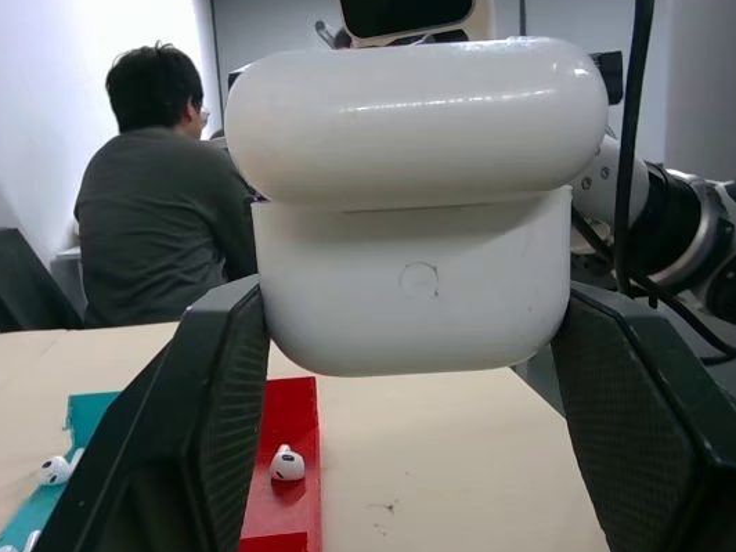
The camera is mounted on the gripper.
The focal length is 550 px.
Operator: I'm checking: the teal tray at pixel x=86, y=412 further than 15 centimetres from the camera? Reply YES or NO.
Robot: YES
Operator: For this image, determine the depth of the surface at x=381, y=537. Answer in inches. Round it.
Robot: ~10 inches
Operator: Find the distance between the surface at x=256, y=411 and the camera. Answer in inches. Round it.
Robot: ~3 inches
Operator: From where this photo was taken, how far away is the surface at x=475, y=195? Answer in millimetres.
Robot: ~77 millimetres
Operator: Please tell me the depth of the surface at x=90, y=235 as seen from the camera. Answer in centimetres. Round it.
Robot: ~113 centimetres
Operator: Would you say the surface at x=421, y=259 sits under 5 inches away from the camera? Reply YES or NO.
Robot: YES
